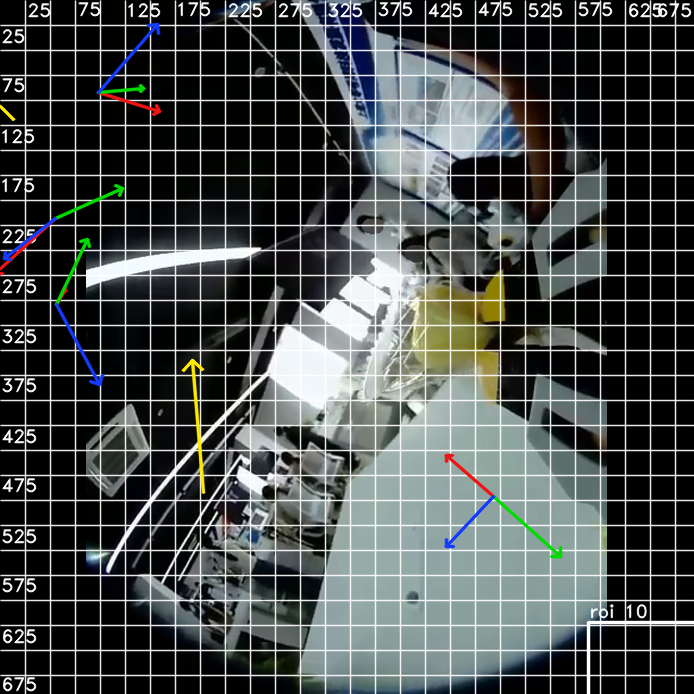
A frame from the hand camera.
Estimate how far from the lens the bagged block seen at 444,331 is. Around 12 cm.
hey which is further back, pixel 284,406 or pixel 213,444 Pixel 284,406.
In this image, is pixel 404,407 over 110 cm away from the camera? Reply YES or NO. YES.
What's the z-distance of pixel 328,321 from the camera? Around 467 cm.
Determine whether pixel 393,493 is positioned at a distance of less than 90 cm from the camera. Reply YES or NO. YES.
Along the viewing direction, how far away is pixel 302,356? Around 494 cm.
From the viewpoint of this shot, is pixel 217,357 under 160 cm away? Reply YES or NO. NO.
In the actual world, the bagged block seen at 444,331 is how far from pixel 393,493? Around 72 cm.
